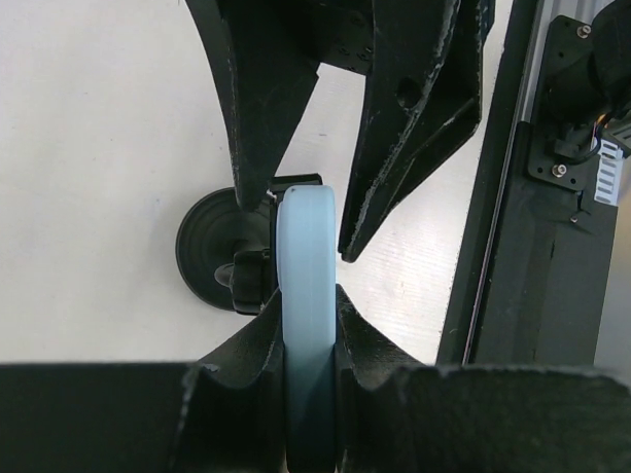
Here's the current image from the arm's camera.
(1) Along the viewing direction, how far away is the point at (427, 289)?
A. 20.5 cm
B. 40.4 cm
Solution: B. 40.4 cm
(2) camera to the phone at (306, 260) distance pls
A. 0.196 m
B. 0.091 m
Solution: B. 0.091 m
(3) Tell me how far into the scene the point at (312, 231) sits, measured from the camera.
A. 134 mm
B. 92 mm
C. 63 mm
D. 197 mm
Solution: B. 92 mm
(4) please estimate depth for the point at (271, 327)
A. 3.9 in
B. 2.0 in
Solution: A. 3.9 in
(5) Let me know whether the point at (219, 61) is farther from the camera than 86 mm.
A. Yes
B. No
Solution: A. Yes
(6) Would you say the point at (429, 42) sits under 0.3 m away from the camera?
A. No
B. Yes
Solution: B. Yes
